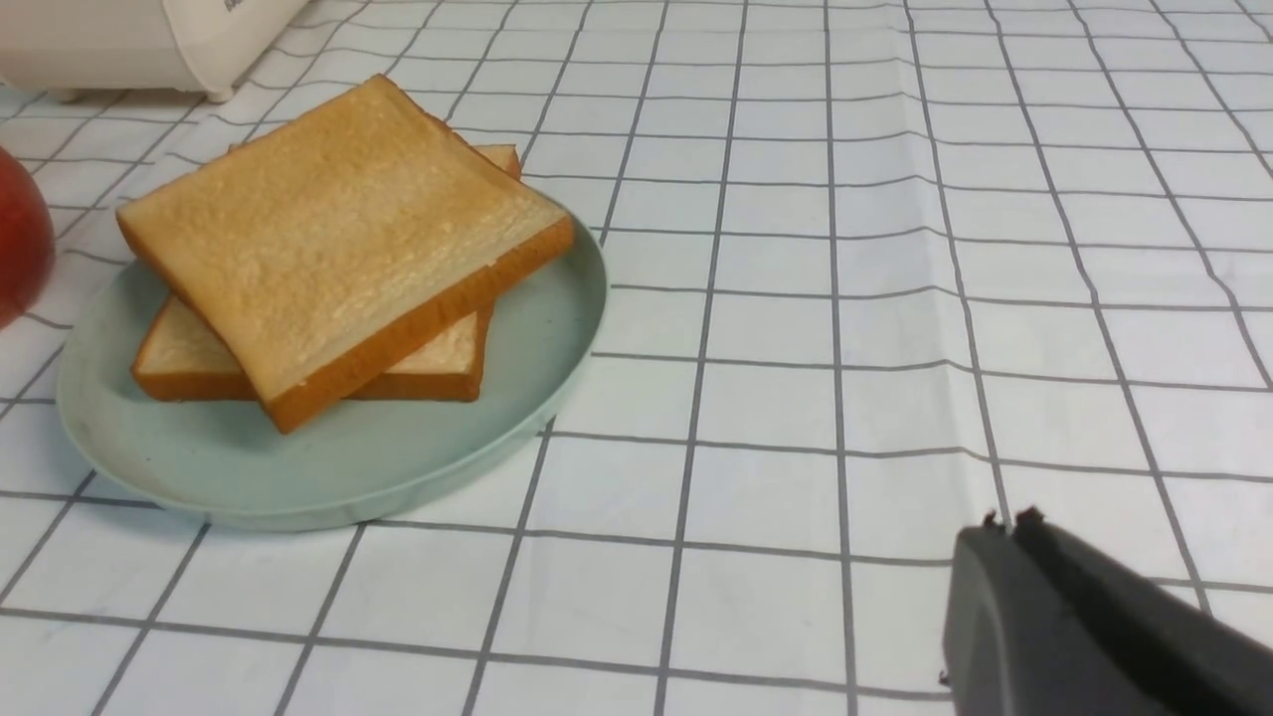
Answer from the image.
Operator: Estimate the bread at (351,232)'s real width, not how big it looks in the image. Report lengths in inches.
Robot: 4.3 inches
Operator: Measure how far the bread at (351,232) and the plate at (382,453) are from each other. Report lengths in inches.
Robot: 3.0 inches
